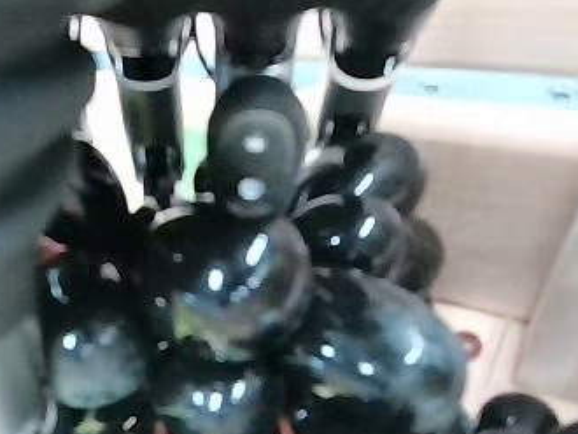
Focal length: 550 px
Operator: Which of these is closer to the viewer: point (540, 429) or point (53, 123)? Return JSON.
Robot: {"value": "point (53, 123)"}
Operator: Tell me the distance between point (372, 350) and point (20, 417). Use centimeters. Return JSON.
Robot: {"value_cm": 5.2}
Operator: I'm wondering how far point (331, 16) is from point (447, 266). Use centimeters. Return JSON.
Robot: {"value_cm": 12.8}
